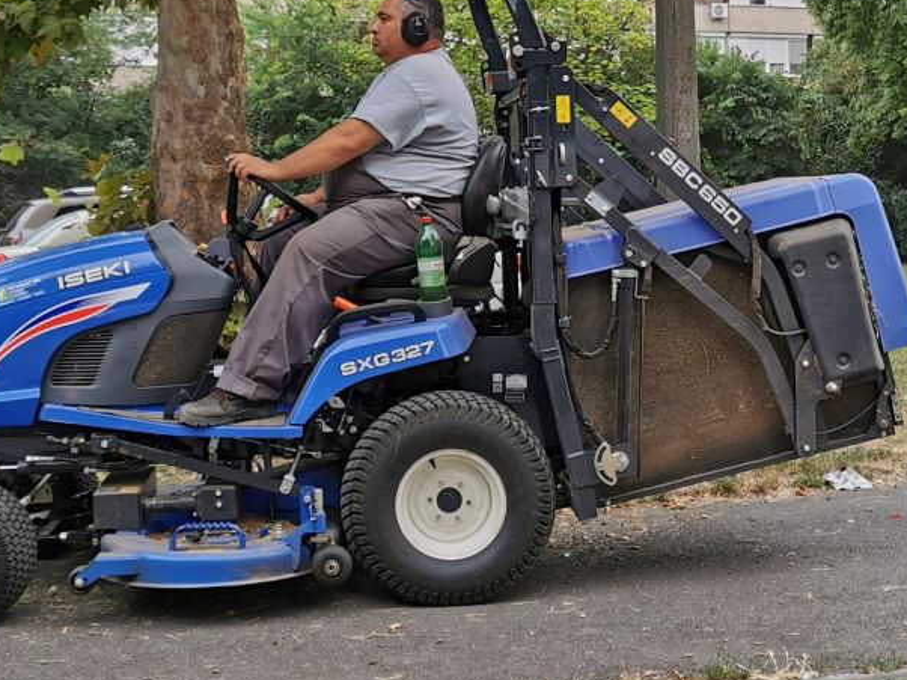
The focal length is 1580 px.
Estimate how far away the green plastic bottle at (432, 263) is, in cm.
564.1
